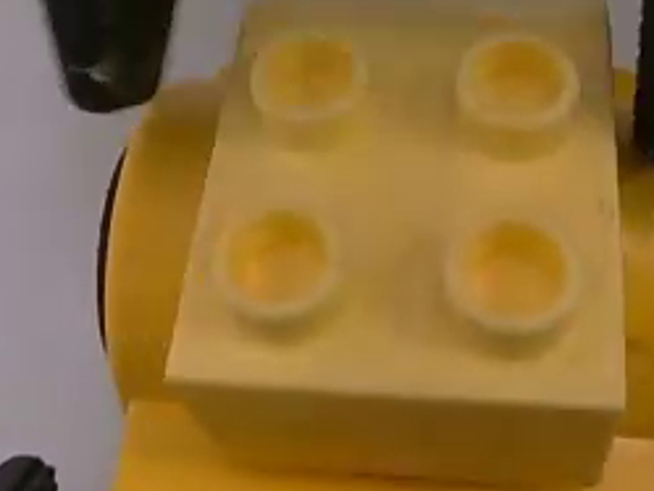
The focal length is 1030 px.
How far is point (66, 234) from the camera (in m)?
0.128
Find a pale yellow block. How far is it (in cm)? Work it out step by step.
Pixel: (392, 164)
Opposite edges: (193, 237), (618, 237)
Size in the image = 618 − 193 = 425 px
True size ≈ 3.2 cm
Distance from the camera = focal length × true size ÷ size in the image = 1030 × 3.2 ÷ 425 = 7.8 cm
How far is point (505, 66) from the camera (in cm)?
8.4
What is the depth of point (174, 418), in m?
0.088
